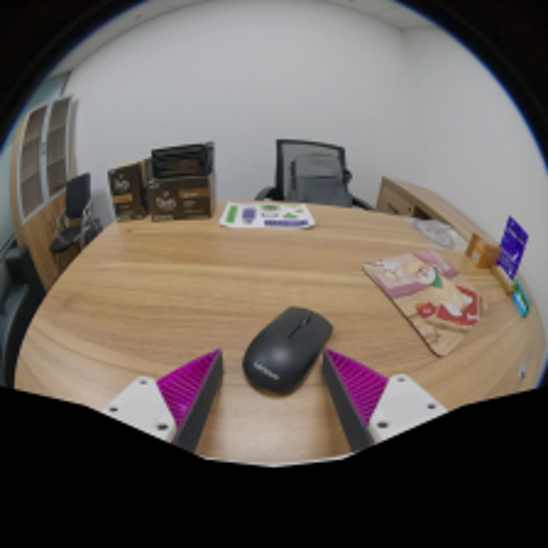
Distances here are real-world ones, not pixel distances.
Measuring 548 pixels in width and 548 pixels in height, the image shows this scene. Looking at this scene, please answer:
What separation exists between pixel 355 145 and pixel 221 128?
1025 mm

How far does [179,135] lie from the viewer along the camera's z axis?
1.27 meters

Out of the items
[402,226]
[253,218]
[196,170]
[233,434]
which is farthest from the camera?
[402,226]

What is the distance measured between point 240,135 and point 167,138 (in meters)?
0.59

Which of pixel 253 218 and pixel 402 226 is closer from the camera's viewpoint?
pixel 253 218

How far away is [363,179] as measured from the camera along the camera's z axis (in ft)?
4.98

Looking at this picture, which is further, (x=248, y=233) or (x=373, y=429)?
(x=248, y=233)

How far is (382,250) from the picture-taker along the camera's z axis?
0.39 meters

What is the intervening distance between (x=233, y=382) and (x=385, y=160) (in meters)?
1.85

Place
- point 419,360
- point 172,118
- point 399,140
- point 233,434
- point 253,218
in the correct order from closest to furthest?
point 233,434 < point 419,360 < point 253,218 < point 172,118 < point 399,140

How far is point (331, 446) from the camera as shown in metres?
0.13

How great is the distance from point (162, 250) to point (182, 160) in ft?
0.64

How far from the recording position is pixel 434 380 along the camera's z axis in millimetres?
169

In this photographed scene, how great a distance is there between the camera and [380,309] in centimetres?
26.1

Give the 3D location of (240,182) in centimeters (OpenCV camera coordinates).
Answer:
(-25.9, -70.4, 154.9)

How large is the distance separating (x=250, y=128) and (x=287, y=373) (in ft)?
5.27

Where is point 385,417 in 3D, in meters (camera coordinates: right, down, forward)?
(0.047, 0.061, 0.066)

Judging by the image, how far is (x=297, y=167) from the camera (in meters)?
1.02

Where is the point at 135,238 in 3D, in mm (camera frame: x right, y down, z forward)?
(-288, -72, 373)

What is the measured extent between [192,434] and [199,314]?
0.580 feet

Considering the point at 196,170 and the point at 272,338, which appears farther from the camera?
the point at 196,170

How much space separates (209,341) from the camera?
0.21m

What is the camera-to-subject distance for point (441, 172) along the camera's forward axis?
103.5 centimetres
